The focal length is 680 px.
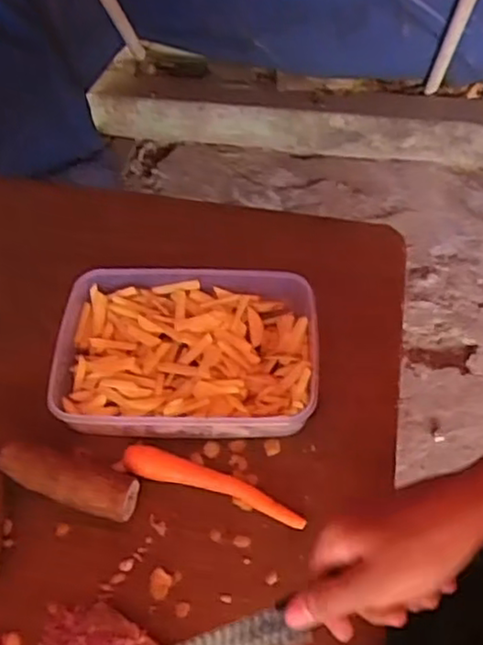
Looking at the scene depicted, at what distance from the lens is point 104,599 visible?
0.61m

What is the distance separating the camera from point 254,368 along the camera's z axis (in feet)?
2.42

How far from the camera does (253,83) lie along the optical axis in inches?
86.87

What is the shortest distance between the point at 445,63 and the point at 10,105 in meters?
1.24

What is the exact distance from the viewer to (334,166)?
7.093 feet

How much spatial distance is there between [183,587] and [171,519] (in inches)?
2.53

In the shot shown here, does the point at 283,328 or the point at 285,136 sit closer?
the point at 283,328

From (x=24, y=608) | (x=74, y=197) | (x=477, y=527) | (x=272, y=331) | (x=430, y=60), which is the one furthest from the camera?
(x=430, y=60)

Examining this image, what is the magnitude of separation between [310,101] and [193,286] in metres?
1.51

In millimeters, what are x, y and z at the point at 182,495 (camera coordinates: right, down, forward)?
(-57, 169, 664)

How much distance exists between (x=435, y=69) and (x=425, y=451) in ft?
3.91

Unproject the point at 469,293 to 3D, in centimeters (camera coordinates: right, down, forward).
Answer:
(62.5, -8.0, 183.4)

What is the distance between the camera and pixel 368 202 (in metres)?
2.07

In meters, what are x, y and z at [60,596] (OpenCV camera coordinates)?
(-0.163, 0.247, 0.620)

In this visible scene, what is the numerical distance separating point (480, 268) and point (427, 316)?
0.812 ft

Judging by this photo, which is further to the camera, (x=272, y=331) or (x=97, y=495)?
(x=272, y=331)

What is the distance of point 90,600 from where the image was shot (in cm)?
61.5

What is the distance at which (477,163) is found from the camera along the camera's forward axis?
82.97 inches

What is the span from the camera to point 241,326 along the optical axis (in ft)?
2.51

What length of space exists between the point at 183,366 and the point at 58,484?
180mm

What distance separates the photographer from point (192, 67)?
7.188ft

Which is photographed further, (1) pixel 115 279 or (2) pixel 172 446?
(1) pixel 115 279

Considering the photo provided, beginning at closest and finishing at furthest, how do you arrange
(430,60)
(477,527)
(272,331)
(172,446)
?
(477,527) < (172,446) < (272,331) < (430,60)
